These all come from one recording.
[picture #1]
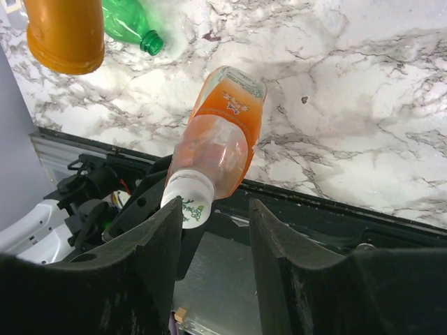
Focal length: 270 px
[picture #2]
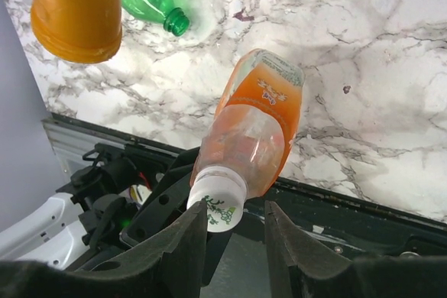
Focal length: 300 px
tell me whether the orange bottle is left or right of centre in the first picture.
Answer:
left
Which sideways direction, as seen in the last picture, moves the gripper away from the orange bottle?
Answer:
right
